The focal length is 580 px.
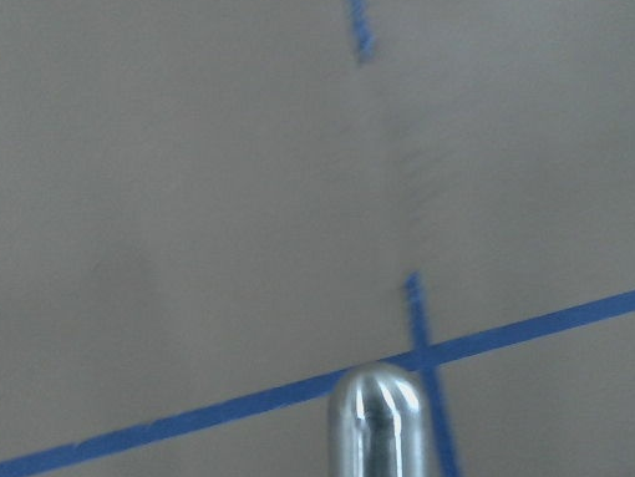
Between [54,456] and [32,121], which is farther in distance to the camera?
[32,121]

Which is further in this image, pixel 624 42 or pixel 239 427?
pixel 624 42

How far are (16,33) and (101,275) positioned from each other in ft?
0.42

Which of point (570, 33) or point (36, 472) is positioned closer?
point (36, 472)

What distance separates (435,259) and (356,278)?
0.04 metres

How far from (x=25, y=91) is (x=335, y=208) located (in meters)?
0.16

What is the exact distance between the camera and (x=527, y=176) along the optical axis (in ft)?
0.94

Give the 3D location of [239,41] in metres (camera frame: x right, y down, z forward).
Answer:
(-0.039, -0.098, 0.295)

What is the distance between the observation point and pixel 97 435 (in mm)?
271

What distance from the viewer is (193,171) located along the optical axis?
0.941 ft

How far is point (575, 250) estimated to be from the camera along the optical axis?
11.06 inches

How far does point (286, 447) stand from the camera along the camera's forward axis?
0.27m

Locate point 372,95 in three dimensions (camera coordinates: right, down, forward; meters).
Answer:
(0.028, -0.071, 0.291)

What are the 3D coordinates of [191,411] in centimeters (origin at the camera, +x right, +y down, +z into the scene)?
(-6.0, 8.2, 27.3)

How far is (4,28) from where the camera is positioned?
0.30 m

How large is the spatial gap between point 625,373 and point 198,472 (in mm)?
210

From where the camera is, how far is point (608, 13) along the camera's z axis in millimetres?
295

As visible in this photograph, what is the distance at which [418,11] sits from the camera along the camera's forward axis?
29.6cm

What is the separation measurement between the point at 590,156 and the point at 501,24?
0.08 meters

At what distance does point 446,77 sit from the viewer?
0.29m

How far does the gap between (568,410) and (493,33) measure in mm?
191
